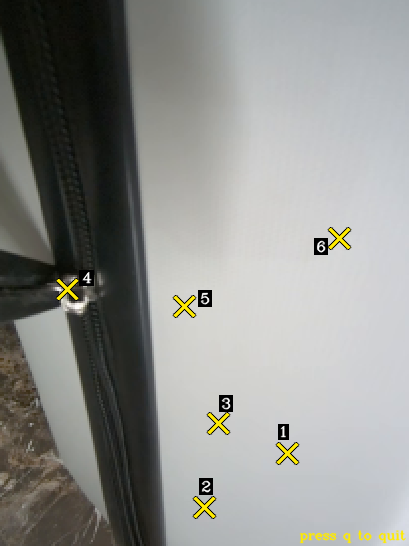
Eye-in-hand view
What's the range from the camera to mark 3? approximately 3.1 inches
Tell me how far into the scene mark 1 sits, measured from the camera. approximately 2.7 inches
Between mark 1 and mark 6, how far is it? approximately 2.2 inches
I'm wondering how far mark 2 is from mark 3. approximately 1.9 inches
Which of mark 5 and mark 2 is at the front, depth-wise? mark 5
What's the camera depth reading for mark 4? approximately 3.1 inches
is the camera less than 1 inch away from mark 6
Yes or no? no
